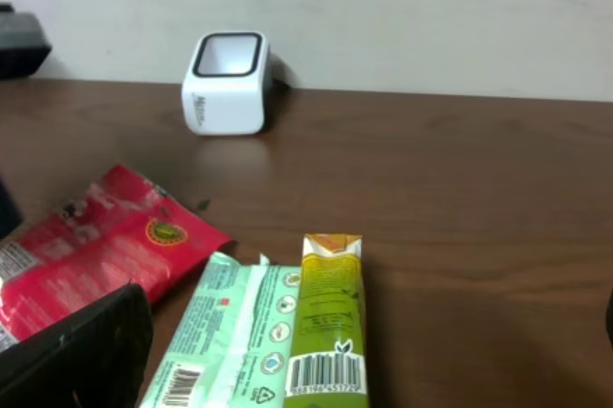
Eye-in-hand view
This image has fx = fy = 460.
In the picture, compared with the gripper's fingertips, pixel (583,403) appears lower.
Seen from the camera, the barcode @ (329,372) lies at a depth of 20.2 cm.
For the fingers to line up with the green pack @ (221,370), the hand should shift 8.0 cm to the left.
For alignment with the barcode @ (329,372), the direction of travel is left.
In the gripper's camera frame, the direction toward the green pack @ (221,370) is down.
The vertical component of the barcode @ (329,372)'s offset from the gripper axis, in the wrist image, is 10.1 cm down.
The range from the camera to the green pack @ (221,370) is 24.2 cm.
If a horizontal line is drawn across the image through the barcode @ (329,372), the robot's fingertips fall above it.
